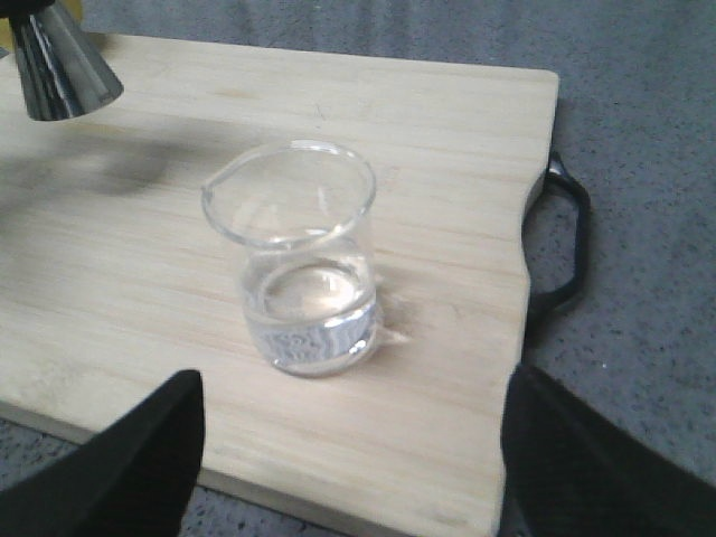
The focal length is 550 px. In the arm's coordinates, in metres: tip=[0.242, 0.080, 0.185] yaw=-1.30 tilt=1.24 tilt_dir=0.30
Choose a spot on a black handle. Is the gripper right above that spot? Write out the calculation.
Black handle: pixel (543, 302)
Where the gripper would land: (382, 506)
Offset right in the picture ≈ 0.063 m
Offset up in the picture ≈ 0.074 m
Picture right, in the arm's axes = (cos(yaw), sin(yaw)) = (cos(-1.30), sin(-1.30)) = (0.267, -0.964)
Picture up, in the arm's axes = (-sin(yaw), cos(yaw)) = (0.964, 0.267)
Move = offset right × picture right + offset up × picture up = 0.063 × (0.267, -0.964) + 0.074 × (0.964, 0.267) = (0.088, -0.041) m
Goal = tip + move = (0.242, 0.080) + (0.088, -0.041) = (0.330, 0.039) m
Length of the move = √(0.088² + (-0.041)²) = 0.097 m
Lined up (within 0.02 m)? 0.097 ≥ 0.02, so no
